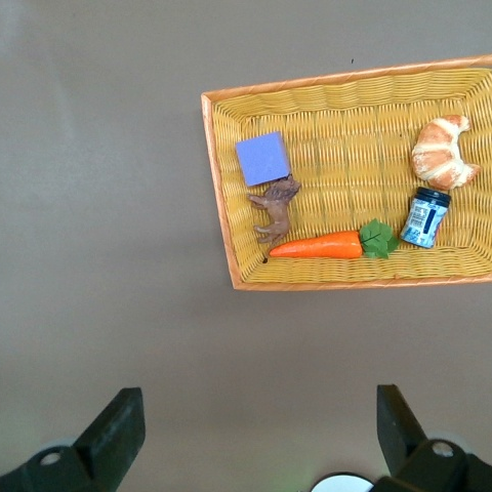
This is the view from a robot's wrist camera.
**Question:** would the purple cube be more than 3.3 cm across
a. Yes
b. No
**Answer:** a. Yes

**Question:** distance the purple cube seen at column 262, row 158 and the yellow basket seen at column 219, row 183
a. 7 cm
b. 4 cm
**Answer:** a. 7 cm

